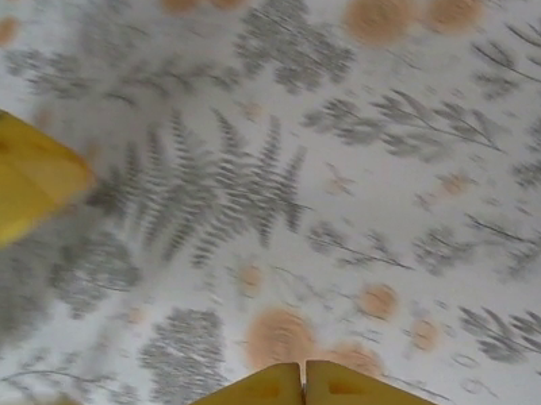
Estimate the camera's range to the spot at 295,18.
323 millimeters
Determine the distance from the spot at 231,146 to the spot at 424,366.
165 millimeters
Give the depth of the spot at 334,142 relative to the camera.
293 millimeters
